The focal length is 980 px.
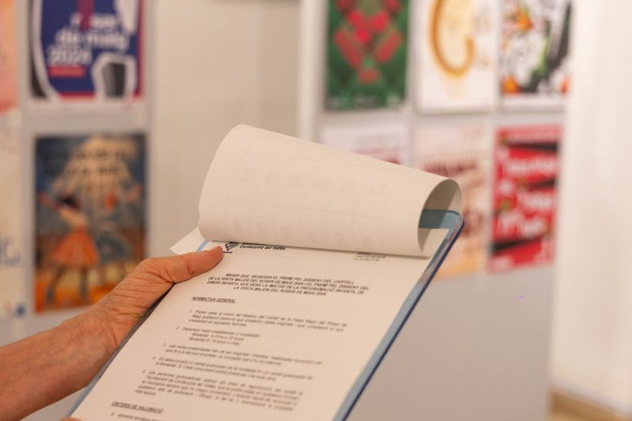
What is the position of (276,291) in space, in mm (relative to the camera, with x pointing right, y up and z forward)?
(-42, -87, 1036)

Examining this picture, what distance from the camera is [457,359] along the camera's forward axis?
2.98m

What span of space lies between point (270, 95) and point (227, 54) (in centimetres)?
18

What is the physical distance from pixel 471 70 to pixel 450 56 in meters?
0.10

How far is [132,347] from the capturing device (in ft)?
3.54

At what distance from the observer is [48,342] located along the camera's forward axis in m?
1.17

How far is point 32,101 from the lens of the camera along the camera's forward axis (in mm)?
2282

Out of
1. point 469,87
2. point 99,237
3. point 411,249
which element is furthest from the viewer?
point 469,87

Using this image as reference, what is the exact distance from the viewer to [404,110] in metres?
2.78

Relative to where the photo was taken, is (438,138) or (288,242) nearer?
(288,242)

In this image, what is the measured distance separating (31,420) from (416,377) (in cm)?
115

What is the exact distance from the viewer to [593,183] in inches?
143

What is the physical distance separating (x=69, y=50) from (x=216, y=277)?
1385mm

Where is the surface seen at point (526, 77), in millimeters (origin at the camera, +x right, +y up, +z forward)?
(648, 410, 3030)

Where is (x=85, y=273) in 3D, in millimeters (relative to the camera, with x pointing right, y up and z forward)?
(-581, -158, 2447)

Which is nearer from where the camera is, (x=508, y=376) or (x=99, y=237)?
(x=99, y=237)

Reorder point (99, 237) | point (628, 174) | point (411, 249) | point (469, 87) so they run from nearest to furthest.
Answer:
point (411, 249) → point (99, 237) → point (469, 87) → point (628, 174)

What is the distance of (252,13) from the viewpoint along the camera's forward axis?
8.77 feet

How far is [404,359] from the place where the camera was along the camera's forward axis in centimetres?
284

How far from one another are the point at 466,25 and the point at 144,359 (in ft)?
6.62

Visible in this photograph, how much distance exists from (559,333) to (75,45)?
230 cm

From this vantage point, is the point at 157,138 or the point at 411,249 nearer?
the point at 411,249

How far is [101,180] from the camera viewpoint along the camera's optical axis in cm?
243
